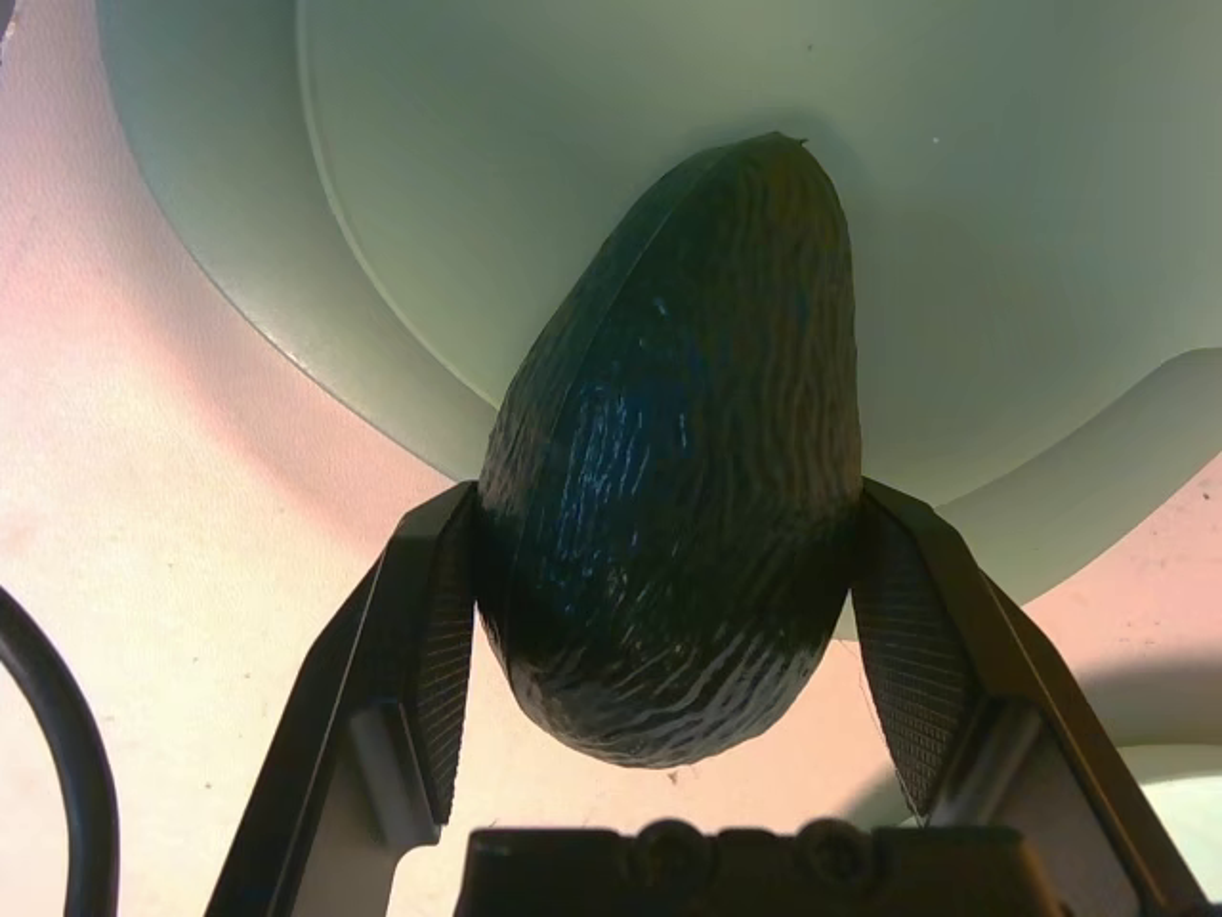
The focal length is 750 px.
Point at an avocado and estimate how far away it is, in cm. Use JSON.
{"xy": [673, 472], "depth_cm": 9.5}
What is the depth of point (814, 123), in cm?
13.2
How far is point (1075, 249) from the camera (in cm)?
14.0
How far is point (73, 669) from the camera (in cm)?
18.6
